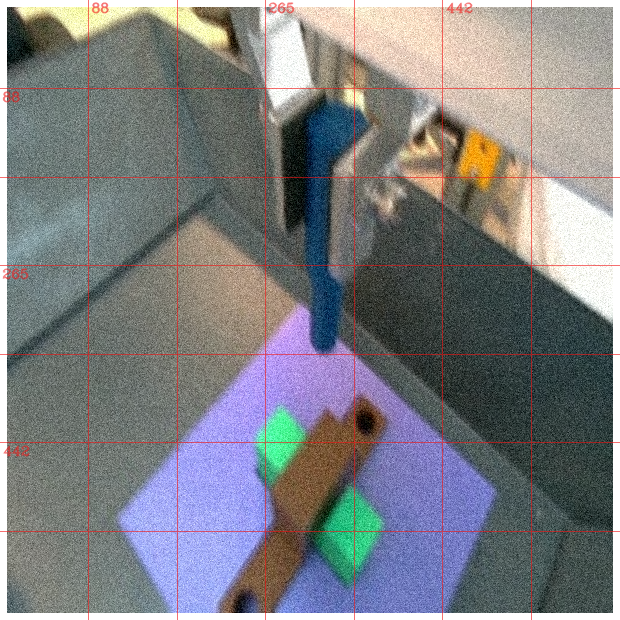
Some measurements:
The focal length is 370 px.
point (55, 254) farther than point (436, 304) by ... 7.2 cm.
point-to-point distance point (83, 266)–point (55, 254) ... 3.2 cm.
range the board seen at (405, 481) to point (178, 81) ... 49.7 cm.
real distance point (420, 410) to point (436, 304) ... 9.3 cm.
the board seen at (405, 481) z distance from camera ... 32.1 cm.
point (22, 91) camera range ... 43.6 cm.
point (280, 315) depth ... 46.4 cm.
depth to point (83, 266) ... 46.8 cm.
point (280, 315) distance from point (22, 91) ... 36.7 cm.
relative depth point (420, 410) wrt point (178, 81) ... -12.2 cm.
